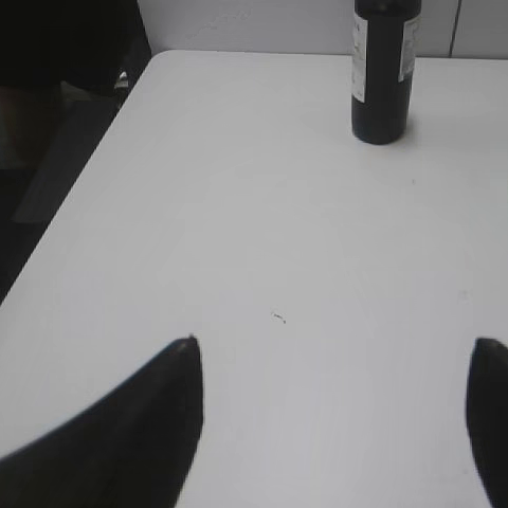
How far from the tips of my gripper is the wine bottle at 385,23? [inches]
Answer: 15 inches away.
